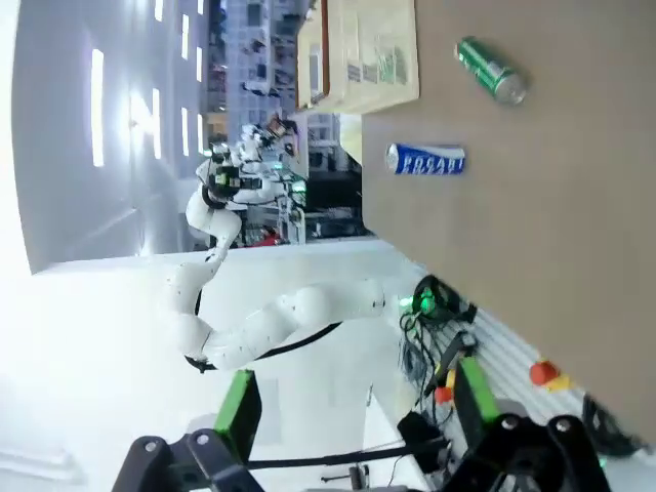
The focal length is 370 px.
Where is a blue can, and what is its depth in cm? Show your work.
Pixel: (425, 159)
Endpoints: (425, 174), (426, 146)
Apparent size = sqrt((426 - 425)^2 + (174 - 146)^2) = 28 px
Real size: about 4.7 cm
Distance from the camera = focal length * real size / apparent size = 370 * 4.7 / 28 = 62.1 cm
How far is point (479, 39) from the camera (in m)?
0.489
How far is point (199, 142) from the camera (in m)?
4.561
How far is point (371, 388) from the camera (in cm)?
197.0
